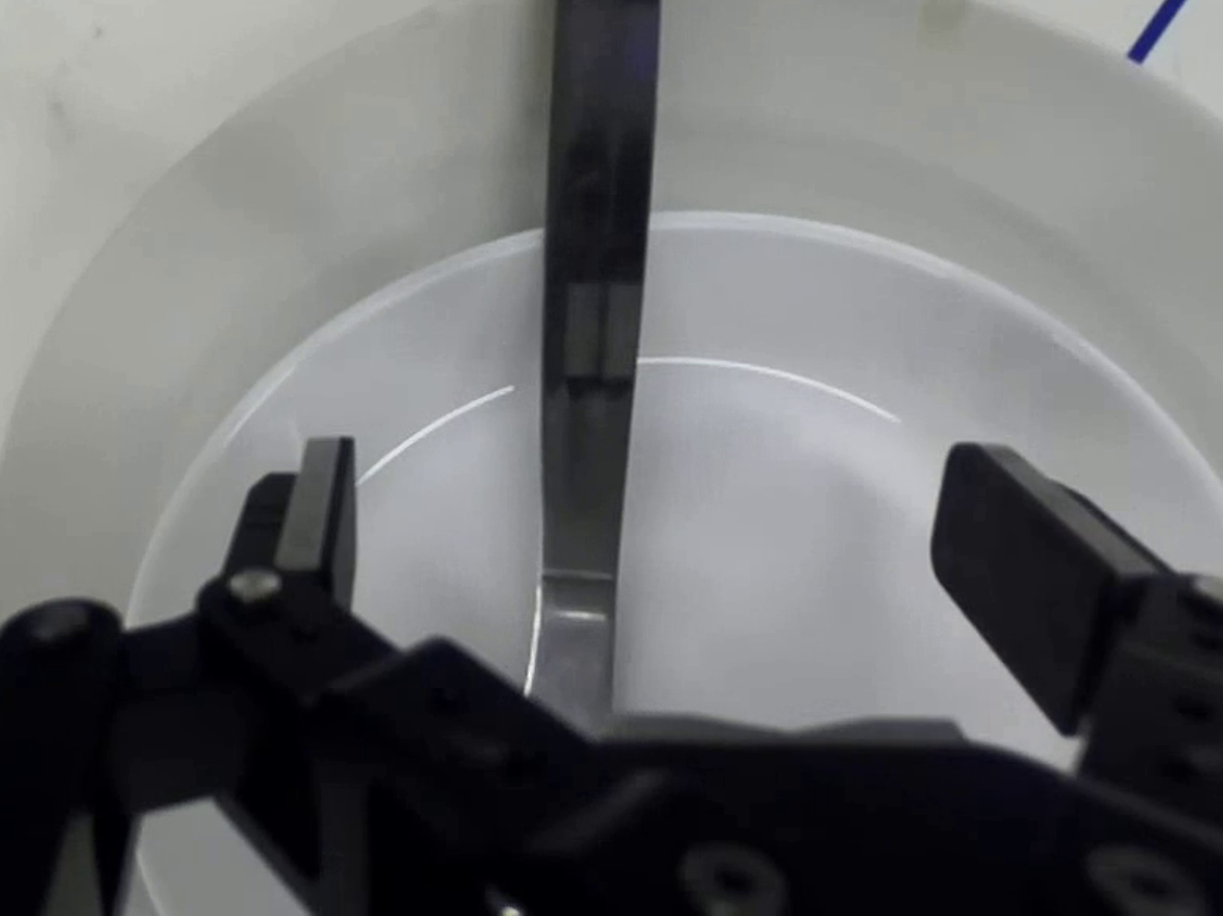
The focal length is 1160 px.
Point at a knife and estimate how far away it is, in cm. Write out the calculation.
Position in the image: (603, 174)
Opposite edges: (544, 257), (647, 262)
Apparent span = sqrt((647 - 544)^2 + (262 - 257)^2) = 103 px
True span: about 1.5 cm
Depth = focal length * true span / apparent span = 1160 * 1.5 / 103 = 16.9 cm
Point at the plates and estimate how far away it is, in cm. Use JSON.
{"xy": [1095, 174], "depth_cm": 16.8}
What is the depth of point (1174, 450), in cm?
17.7
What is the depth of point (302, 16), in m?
0.203
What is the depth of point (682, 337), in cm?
19.0
